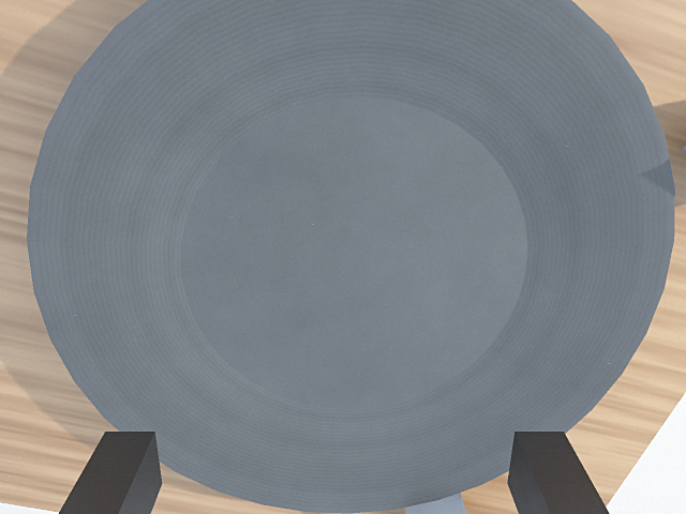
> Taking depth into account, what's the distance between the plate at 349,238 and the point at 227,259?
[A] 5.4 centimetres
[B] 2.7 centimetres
A
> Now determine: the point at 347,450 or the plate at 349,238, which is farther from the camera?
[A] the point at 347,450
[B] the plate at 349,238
A
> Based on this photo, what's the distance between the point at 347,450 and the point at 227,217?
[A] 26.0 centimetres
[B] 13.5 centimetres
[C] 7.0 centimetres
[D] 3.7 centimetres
B
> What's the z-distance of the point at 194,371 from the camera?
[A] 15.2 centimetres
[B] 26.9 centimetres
B
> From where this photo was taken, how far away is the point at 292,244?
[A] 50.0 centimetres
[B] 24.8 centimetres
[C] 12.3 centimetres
B
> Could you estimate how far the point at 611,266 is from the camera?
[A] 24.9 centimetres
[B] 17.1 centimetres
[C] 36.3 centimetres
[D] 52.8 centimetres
A
